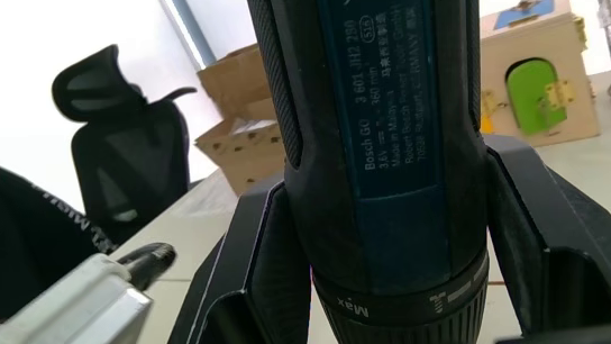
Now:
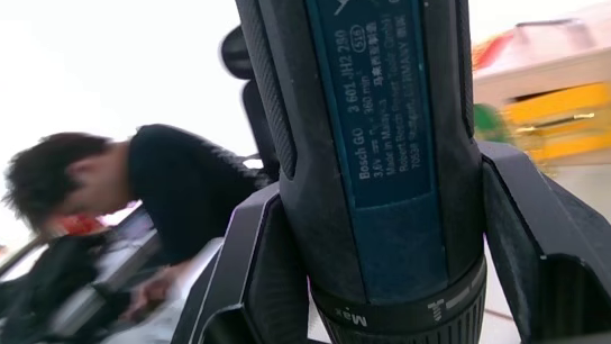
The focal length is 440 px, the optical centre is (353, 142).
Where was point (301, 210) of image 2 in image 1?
on the gripper
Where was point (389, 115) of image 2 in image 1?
moved
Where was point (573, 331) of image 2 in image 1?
on the gripper
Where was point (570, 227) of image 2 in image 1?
on the gripper
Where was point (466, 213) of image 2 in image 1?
on the gripper
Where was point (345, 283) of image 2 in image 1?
on the gripper
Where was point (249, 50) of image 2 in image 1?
on the gripper
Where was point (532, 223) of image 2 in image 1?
on the gripper
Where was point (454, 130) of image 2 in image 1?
on the gripper
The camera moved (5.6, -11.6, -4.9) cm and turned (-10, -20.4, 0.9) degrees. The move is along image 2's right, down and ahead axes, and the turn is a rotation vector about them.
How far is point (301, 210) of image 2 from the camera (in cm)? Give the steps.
In image 1: it moves with the camera, so can't triangulate
Depth: about 7.3 cm
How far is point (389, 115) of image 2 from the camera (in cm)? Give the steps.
In image 1: it moved, so can't triangulate
Depth: about 6.4 cm
